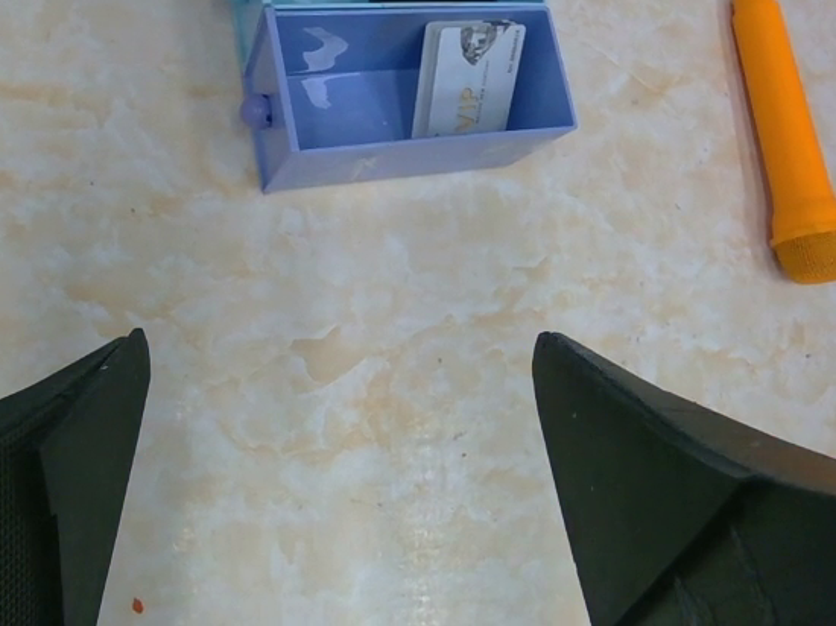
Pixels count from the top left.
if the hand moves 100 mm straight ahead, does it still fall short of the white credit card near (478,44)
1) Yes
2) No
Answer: 1
